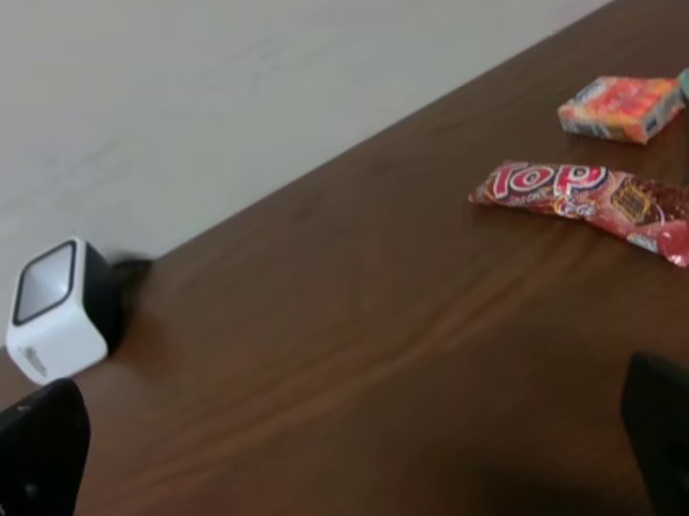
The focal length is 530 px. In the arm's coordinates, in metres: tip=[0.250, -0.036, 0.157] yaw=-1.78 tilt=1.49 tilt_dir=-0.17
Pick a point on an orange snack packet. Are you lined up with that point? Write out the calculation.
Orange snack packet: at (624, 108)
Where the gripper would land, going straight down: below the picture
Offset right in the picture ≈ 0.164 m
Offset up in the picture ≈ 0.306 m
Picture right, in the arm's axes = (cos(yaw), sin(yaw)) = (cos(-1.78), sin(-1.78)) = (-0.208, -0.978)
Picture up, in the arm's axes = (-sin(yaw), cos(yaw)) = (0.978, -0.208)
Move = offset right × picture right + offset up × picture up = 0.164 × (-0.208, -0.978) + 0.306 × (0.978, -0.208) = (0.265, -0.224) m
Goal = tip + move = (0.250, -0.036) + (0.265, -0.224) = (0.515, -0.260) m
Length of the move = √(0.265² + (-0.224)²) = 0.347 m
Lined up (within 0.02 m)? 0.347 ≥ 0.02, so no
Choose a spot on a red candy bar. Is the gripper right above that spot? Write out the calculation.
Red candy bar: at (667, 217)
Where the gripper would land, going straight down: below the picture
Offset right in the picture ≈ 0.134 m
Offset up in the picture ≈ 0.193 m
Picture right, in the arm's axes = (cos(yaw), sin(yaw)) = (cos(-1.78), sin(-1.78)) = (-0.208, -0.978)
Picture up, in the arm's axes = (-sin(yaw), cos(yaw)) = (0.978, -0.208)
Move = offset right × picture right + offset up × picture up = 0.134 × (-0.208, -0.978) + 0.193 × (0.978, -0.208) = (0.161, -0.171) m
Goal = tip + move = (0.250, -0.036) + (0.161, -0.171) = (0.411, -0.207) m
Length of the move = √(0.161² + (-0.171)²) = 0.235 m
Lined up (within 0.02 m)? 0.235 ≥ 0.02, so no
